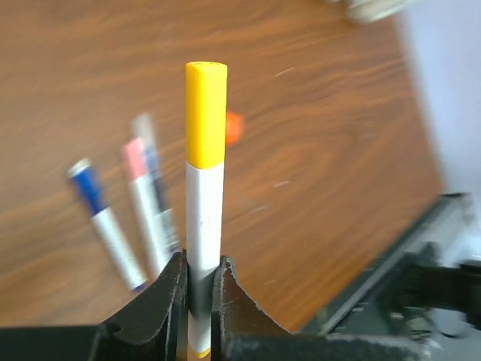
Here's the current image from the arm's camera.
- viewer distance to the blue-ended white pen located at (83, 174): 24.5 cm
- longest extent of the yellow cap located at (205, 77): 3.0 cm
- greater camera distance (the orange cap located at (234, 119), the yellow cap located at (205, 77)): the orange cap
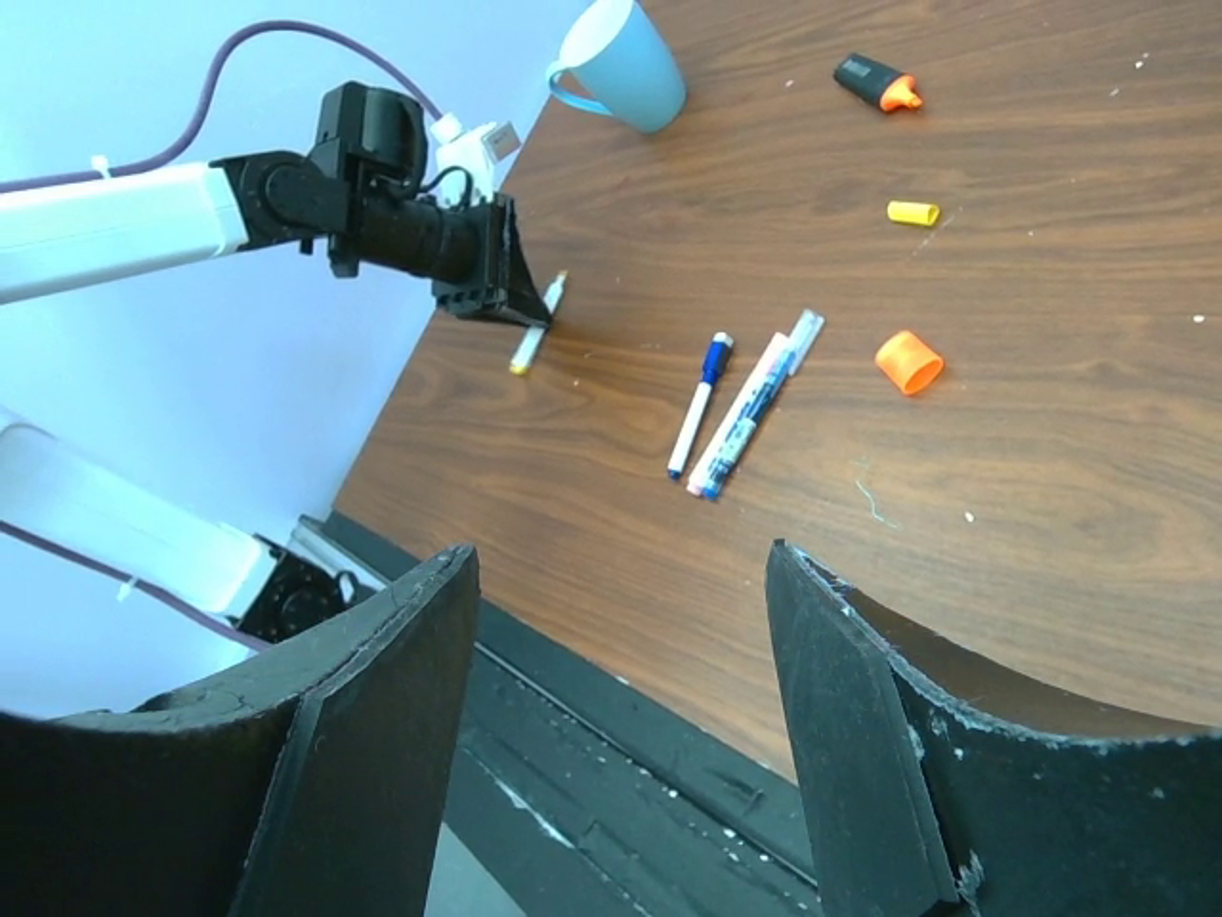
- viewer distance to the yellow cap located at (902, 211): 48.4 cm
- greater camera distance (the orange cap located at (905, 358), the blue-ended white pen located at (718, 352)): the blue-ended white pen
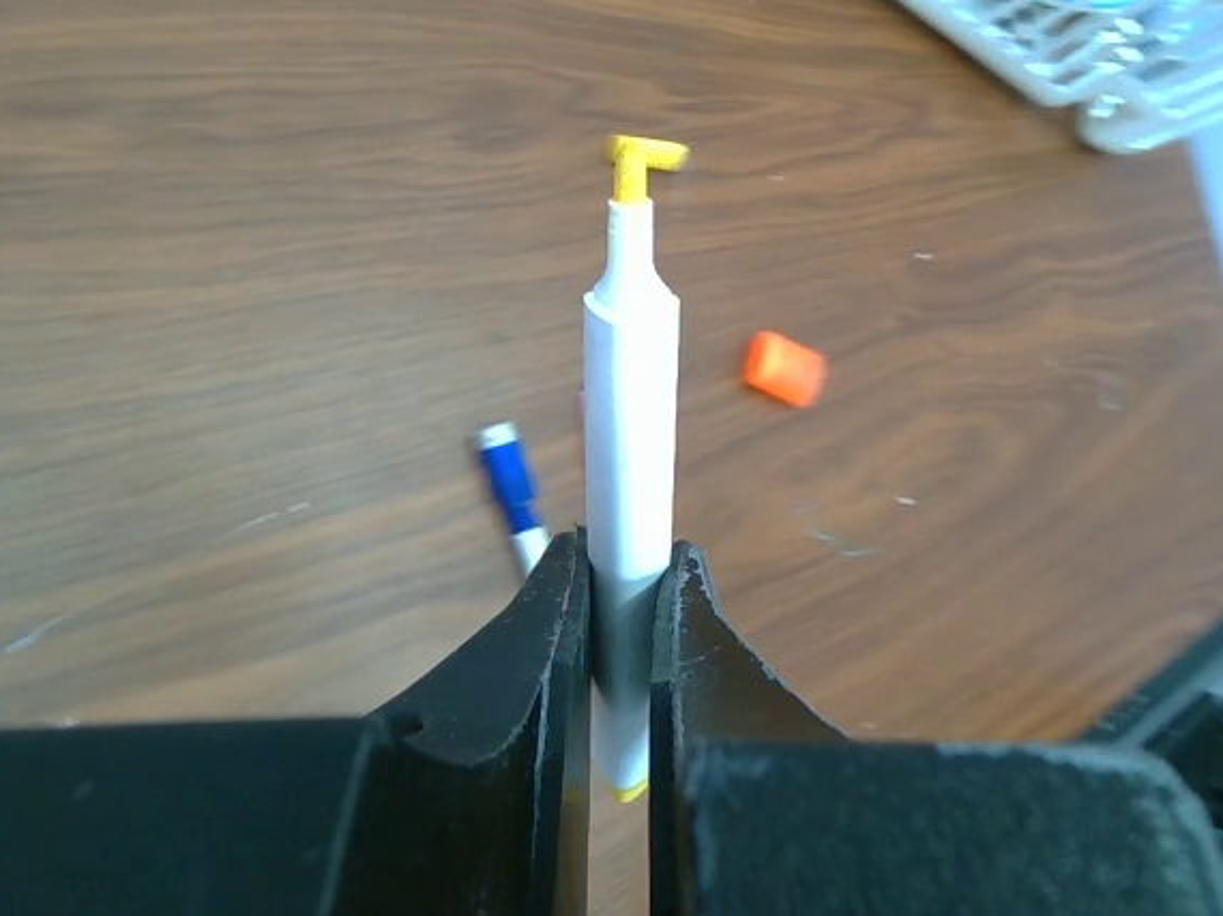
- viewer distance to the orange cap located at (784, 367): 37.8 cm
